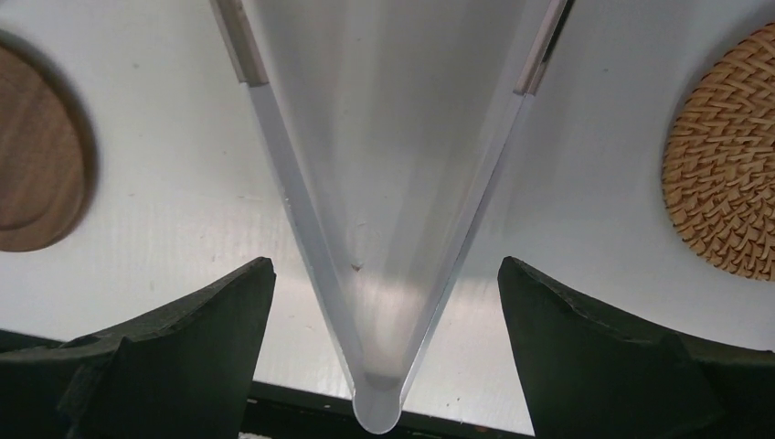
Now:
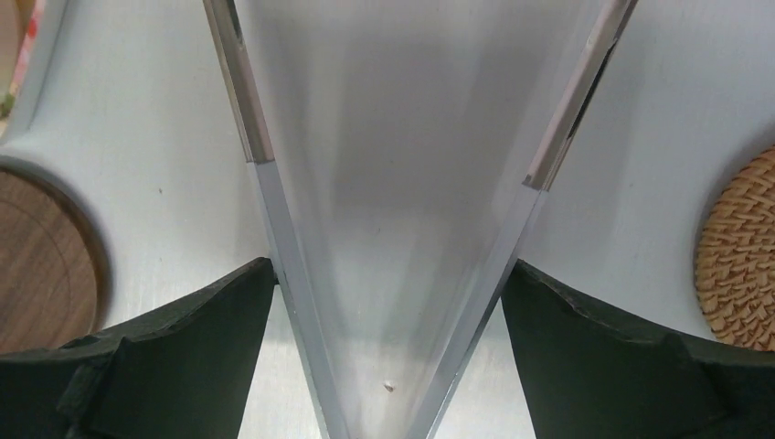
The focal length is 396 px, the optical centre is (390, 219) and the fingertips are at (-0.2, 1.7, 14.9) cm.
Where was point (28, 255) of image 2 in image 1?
[18, 125]
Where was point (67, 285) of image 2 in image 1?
[55, 155]
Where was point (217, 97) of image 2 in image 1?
out of view
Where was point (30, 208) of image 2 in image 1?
[13, 78]
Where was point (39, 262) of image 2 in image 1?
[28, 132]
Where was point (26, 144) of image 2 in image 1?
out of view
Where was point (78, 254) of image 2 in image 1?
[61, 125]
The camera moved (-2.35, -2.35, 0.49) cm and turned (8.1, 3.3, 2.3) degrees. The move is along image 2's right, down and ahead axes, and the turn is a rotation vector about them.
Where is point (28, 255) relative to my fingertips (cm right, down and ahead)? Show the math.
Same point in image 1: (18, 125)
Lens distortion: small
Corrected for the turn = (18, 125) rotated by (-8.1, -3.3, -2.3) degrees = (-21, 195)
Disparity in y = 195 - 255 = -60 px
Pixels from centre = 195 - 219 = -24 px
Depth = (focal length * move down - pixels from centre * move ahead) / disparity = (396 * (-2.35) - (-24) * 0.49) / (-60) = (-930.6 - (-11.76)) / (-60) = -918.84 / (-60) = 15.3 cm
Right of the camera ≈ -14.2 cm
Down from the camera ≈ 1.4 cm
Offset = (right, down, depth) - fingertips = (-14.2, 1.4, 15.3) - (-0.2, 1.7, 14.9) = (-14.0, -0.3, 0.4) cm
If I closed now, would that point be between the fingertips? no
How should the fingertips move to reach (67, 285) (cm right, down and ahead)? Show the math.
Same point in image 1: (55, 155)
Lens distortion: small
Corrected for the turn = (55, 155) rotated by (-8.1, -3.3, -2.3) degrees = (16, 224)
Disparity in y = 224 - 285 = -61 px
Pixels from centre = 224 - 219 = 5 px
Depth = (focal length * move down - pixels from centre * move ahead) / disparity = (396 * (-2.35) - 5 * 0.49) / (-61) = (-930.6 - 2.45) / (-61) = -933.05 / (-61) = 15.3 cm
Right of the camera ≈ -12.7 cm
Down from the camera ≈ 2.6 cm
Offset = (right, down, depth) - fingertips = (-12.7, 2.6, 15.3) - (-0.2, 1.7, 14.9) = (-12.5, 0.9, 0.4) cm
If I closed now, would that point be between the fingertips? no
